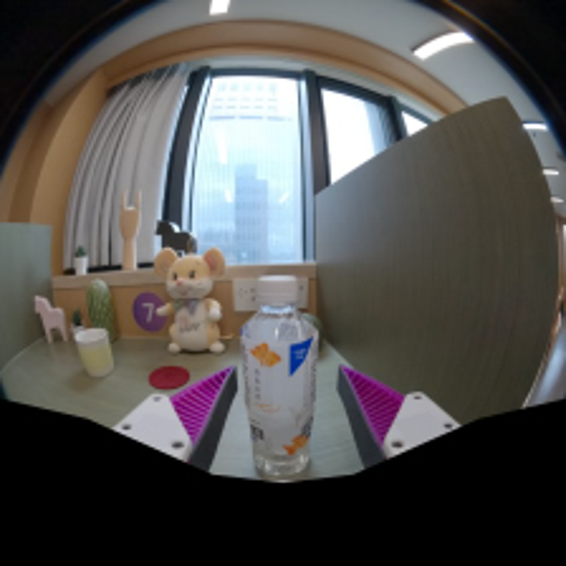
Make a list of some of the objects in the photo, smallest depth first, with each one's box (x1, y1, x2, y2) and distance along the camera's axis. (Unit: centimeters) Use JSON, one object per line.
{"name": "clear plastic bottle", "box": [240, 275, 318, 478], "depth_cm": 15.2}
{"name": "red round coaster", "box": [149, 366, 190, 389], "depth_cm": 36.5}
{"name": "green cactus", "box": [86, 278, 116, 341], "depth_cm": 44.3}
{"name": "plush mouse toy", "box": [154, 248, 225, 354], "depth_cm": 48.6}
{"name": "purple round sign", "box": [134, 293, 167, 331], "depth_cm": 54.8}
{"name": "wooden hand figurine", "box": [121, 192, 142, 270], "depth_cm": 59.2}
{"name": "white power outlet", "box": [232, 278, 308, 311], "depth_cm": 59.4}
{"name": "black horse figurine", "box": [157, 220, 197, 255], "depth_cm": 60.1}

